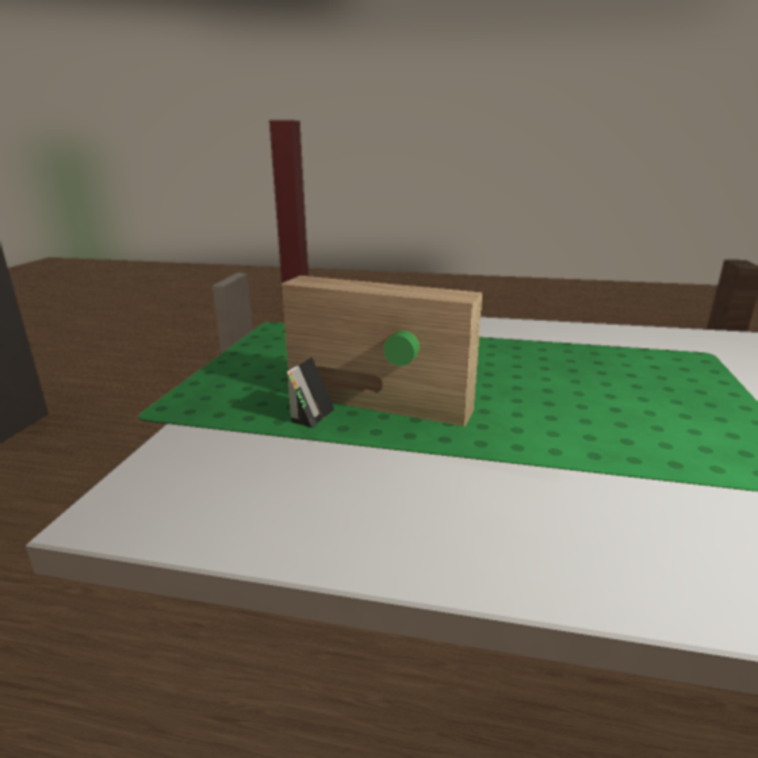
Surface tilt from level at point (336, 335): 90 degrees
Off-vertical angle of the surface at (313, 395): 24 degrees
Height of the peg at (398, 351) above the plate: 1.4 cm
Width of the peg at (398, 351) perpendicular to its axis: 2.9 cm
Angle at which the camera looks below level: 24 degrees
